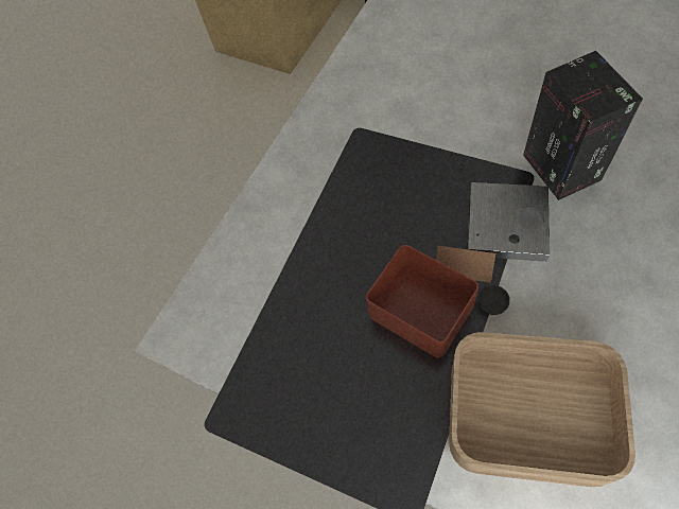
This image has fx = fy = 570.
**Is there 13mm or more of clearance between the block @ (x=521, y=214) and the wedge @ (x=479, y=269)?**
no

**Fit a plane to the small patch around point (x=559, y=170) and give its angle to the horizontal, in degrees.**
90

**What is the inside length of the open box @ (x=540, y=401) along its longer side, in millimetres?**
244

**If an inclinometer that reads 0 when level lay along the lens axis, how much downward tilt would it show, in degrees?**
62

